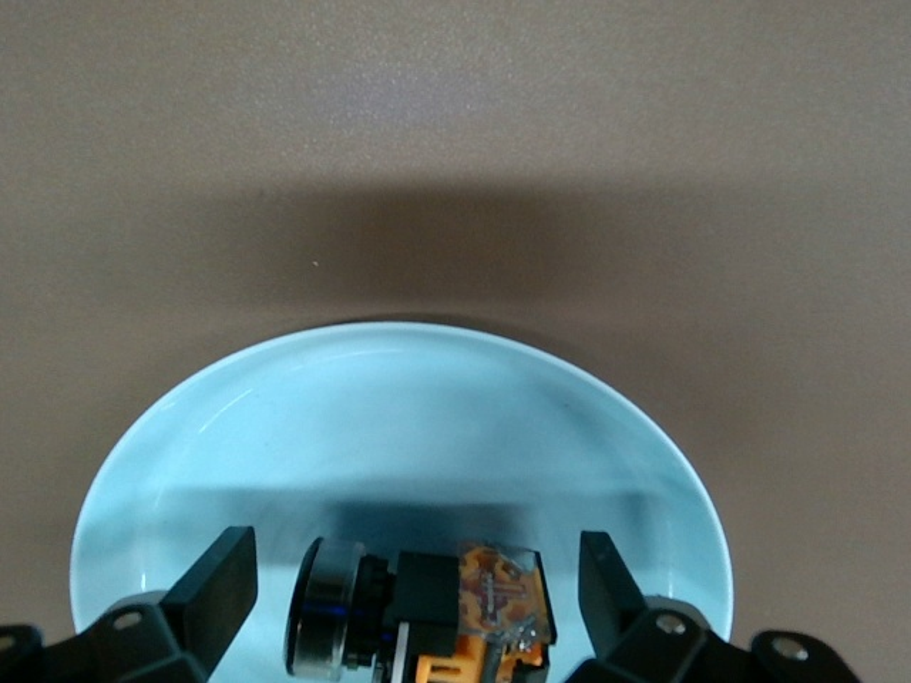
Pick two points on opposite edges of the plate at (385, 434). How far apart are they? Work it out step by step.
Physical size ≈ 16.1 cm
Edge pixels: (84, 504), (709, 500)
Size in the image = √((709 − 84)² + (504 − 500)²) = 625 px
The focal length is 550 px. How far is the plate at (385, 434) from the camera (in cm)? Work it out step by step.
Depth = focal length × physical size ÷ size in the image = 550 × 16.1 ÷ 625 = 14.2 cm
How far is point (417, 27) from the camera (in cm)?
12.7
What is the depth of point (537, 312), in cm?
14.7
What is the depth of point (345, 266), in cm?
14.4
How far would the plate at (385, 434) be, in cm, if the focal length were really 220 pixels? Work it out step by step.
Depth = focal length × physical size ÷ size in the image = 220 × 16.1 ÷ 625 = 5.7 cm
